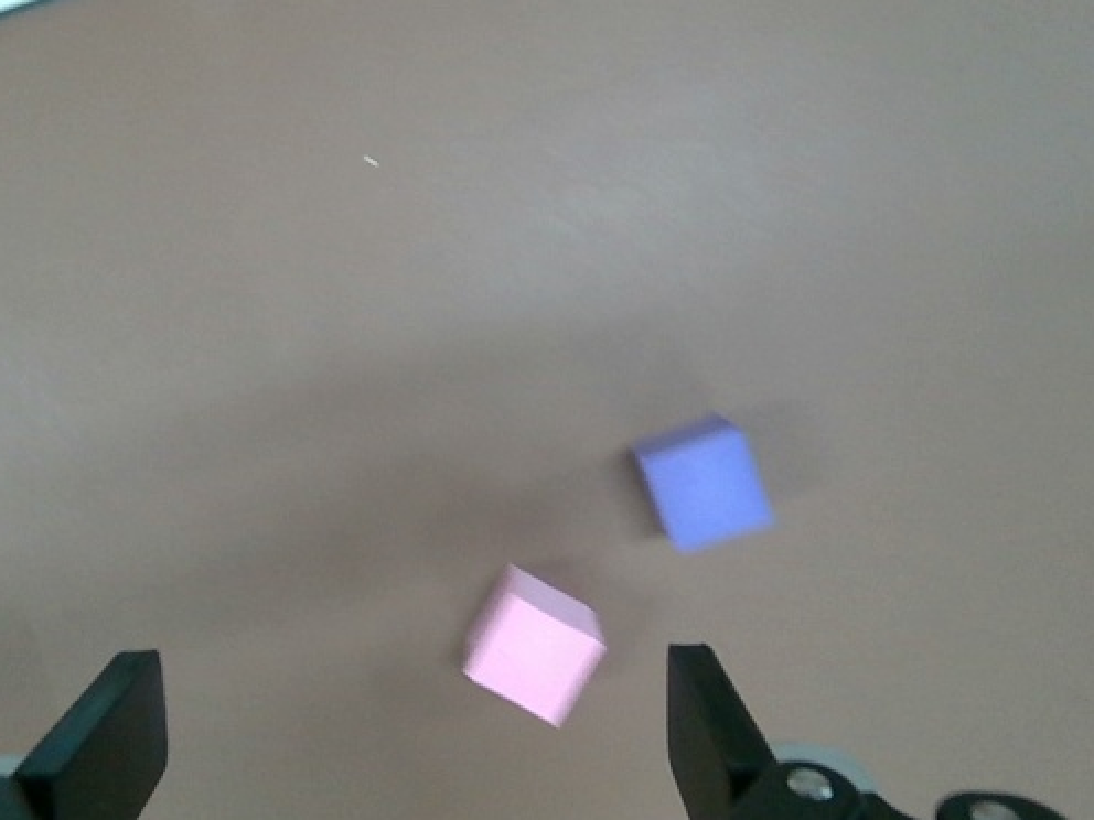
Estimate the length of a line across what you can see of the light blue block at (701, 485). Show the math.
Real span ≈ 6.2 cm
Opposite edges: (656, 502), (756, 465)
Span in pixels = √((756 - 656)² + (502 - 465)²) = 107 px
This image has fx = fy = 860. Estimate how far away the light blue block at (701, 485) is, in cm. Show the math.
Depth = focal length · real span / span in pixels = 860 · 6.2 / 107 = 49.8 cm
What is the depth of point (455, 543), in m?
0.574
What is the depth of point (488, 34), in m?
0.548
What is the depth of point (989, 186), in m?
0.542
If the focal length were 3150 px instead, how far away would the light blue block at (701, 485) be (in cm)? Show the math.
Depth = focal length · real span / span in pixels = 3150 · 6.2 / 107 = 182.5 cm
